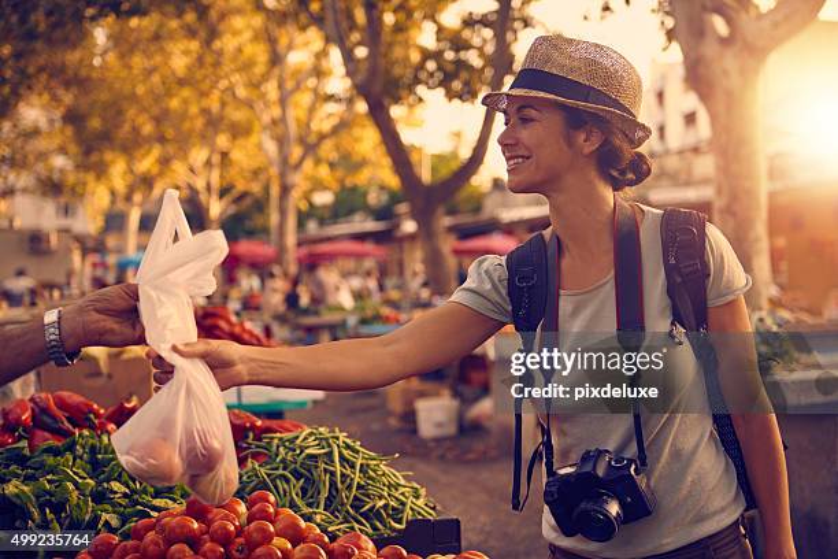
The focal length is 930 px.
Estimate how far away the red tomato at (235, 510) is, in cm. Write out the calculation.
Opposite edges: (223, 504), (244, 523)
Physical span ≈ 10.2 cm
Span in the image = √((244 − 223)² + (523 − 504)²) = 28 px
Distance from the camera = focal length × physical span ÷ span in the image = 930 × 10.2 ÷ 28 = 338.8 cm
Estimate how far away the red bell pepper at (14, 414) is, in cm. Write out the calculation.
Opposite edges: (0, 414), (32, 414)
Physical span ≈ 16.3 cm
Span in the image = 32 − 0 = 32 px
Distance from the camera = focal length × physical span ÷ span in the image = 930 × 16.3 ÷ 32 = 473.7 cm
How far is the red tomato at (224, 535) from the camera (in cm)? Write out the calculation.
Opposite edges: (208, 533), (236, 533)
Physical span ≈ 9.2 cm
Span in the image = 236 − 208 = 28 px
Distance from the camera = focal length × physical span ÷ span in the image = 930 × 9.2 ÷ 28 = 305.6 cm
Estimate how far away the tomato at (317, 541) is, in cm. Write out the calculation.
Opposite edges: (306, 534), (329, 545)
Physical span ≈ 8.4 cm
Span in the image = √((329 − 306)² + (545 − 534)²) = 25 px
Distance from the camera = focal length × physical span ÷ span in the image = 930 × 8.4 ÷ 25 = 312.5 cm
